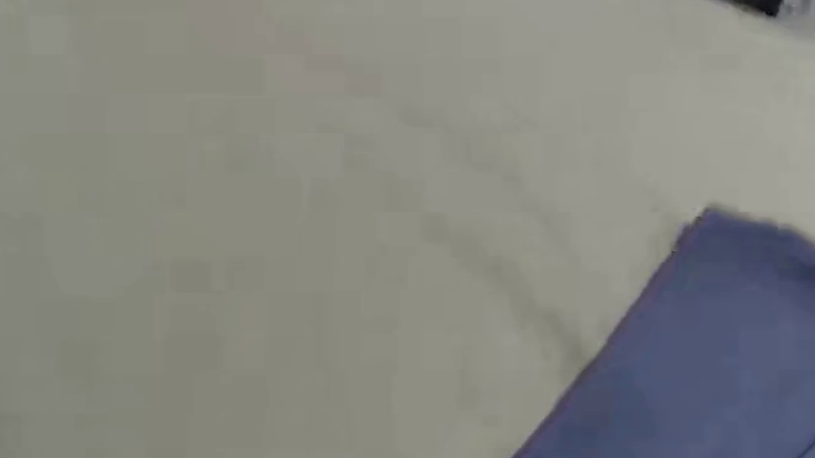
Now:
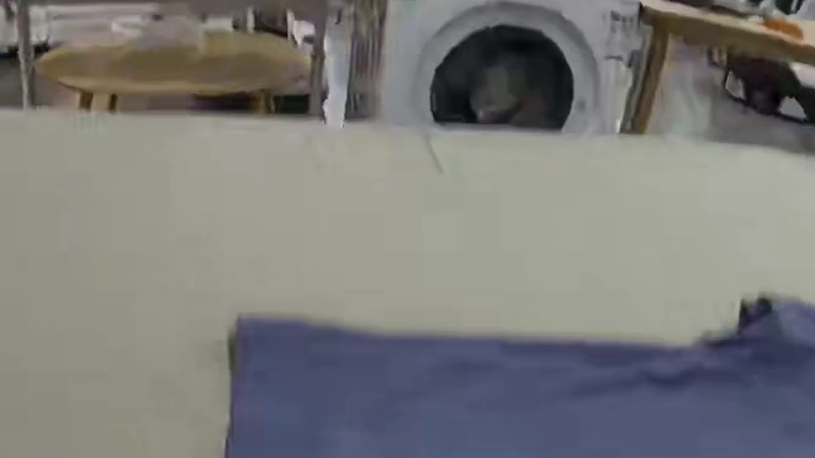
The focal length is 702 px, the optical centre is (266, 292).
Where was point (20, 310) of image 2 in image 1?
[269, 25]
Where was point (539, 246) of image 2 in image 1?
[784, 114]
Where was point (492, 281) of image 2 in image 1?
[748, 128]
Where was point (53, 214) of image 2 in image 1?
out of view
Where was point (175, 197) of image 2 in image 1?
out of view
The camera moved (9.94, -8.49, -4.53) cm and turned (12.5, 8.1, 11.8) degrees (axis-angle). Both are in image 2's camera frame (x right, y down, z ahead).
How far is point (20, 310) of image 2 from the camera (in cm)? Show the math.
In image 1: (269, 25)
Lens distortion: too large to triangulate
Estimated depth ≈ 52.4 cm
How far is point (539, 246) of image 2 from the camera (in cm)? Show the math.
In image 1: (784, 114)
Lens distortion: too large to triangulate
Estimated depth ≈ 67.5 cm
